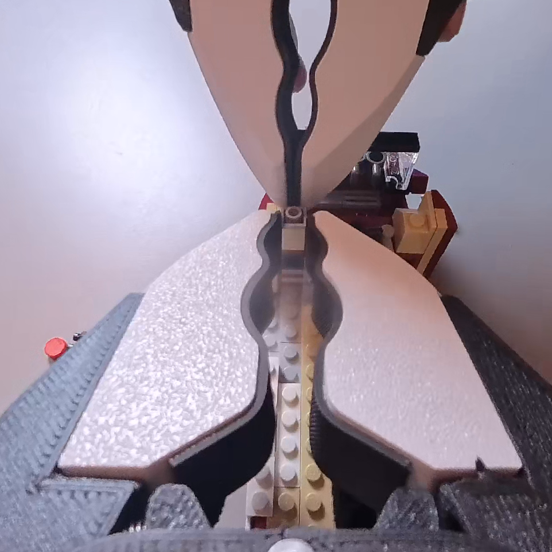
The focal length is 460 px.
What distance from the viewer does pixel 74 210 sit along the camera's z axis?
0.738 ft

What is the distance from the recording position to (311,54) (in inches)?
11.40

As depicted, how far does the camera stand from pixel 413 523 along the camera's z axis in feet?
0.191

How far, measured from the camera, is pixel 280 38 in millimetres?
113

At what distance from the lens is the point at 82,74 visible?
10.91 inches

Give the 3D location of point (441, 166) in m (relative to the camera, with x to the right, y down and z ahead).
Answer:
(0.088, -0.058, 0.238)

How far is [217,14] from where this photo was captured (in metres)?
0.112

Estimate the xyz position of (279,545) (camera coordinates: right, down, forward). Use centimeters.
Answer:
(0.1, 3.0, 5.3)

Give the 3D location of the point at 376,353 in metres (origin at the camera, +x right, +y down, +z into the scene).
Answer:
(0.018, 0.013, 0.082)

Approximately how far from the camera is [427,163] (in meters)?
0.239

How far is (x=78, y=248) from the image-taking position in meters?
0.214

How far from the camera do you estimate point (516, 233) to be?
0.215 meters
